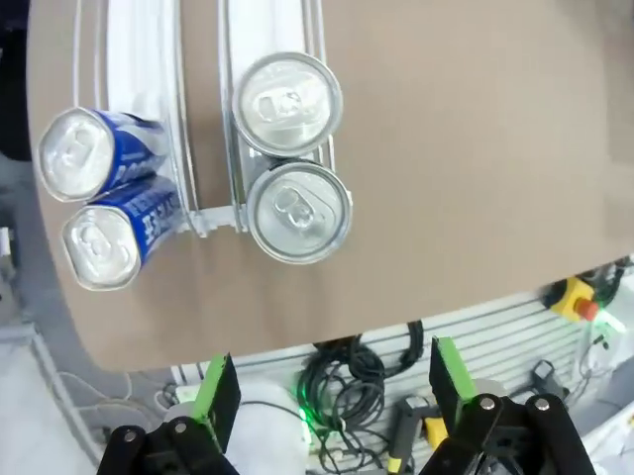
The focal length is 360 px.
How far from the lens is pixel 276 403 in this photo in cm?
49.6

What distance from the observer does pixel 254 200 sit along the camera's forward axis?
0.177m

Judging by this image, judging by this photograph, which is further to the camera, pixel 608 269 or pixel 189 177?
pixel 608 269

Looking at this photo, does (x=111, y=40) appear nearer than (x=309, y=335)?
Yes

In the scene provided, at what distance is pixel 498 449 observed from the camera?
0.087m

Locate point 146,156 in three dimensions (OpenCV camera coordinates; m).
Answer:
(-0.120, -0.067, 0.215)

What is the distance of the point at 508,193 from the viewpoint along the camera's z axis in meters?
0.369

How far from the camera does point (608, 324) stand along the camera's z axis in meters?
0.613

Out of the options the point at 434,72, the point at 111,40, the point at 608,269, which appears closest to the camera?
the point at 111,40

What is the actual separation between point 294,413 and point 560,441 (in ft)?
1.557

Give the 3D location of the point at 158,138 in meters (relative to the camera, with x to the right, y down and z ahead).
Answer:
(-0.129, -0.092, 0.248)

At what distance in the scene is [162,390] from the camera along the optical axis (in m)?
1.358

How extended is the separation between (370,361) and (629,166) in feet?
1.738

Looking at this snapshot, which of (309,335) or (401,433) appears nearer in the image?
(309,335)

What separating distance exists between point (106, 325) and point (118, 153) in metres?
0.237

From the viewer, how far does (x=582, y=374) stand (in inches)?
27.63

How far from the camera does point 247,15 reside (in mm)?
263

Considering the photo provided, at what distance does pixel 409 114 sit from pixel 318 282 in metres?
0.190

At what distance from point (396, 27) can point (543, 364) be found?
0.706m

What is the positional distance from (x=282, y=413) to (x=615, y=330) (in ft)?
2.366

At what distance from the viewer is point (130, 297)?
0.322 meters

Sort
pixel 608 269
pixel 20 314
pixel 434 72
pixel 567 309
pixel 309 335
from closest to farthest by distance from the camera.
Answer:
pixel 434 72
pixel 309 335
pixel 567 309
pixel 608 269
pixel 20 314

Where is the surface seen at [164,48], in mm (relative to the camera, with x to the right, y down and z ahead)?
(-141, -183, 258)
